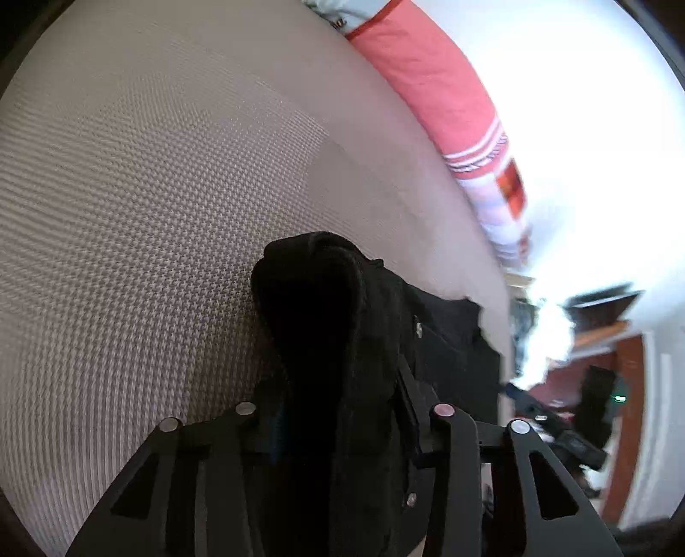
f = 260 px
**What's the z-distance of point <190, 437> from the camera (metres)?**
Somewhere near 0.06 m.

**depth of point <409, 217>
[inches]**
Around 11 in.

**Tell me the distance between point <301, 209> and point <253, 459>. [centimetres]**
13 cm or so.

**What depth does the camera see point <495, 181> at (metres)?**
Estimated at 0.46 m.

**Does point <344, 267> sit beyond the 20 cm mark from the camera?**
nope

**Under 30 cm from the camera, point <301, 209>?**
yep

